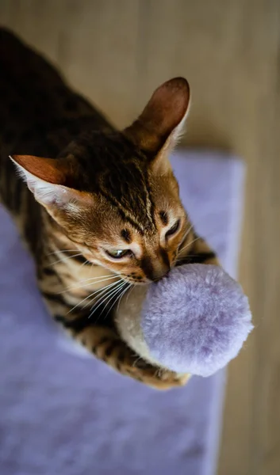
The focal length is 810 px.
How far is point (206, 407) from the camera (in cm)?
72.5
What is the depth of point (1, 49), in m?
0.671
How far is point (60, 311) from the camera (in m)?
0.632
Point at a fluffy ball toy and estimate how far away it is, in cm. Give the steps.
Location: (187, 320)
Opposite edges: (117, 326), (249, 313)
Size in the image = sqrt((249 - 117)^2 + (326 - 313)^2) = 133 px
Actual size: about 8.2 cm
Distance = focal length * actual size / size in the image = 810 * 8.2 / 133 = 49.9 cm
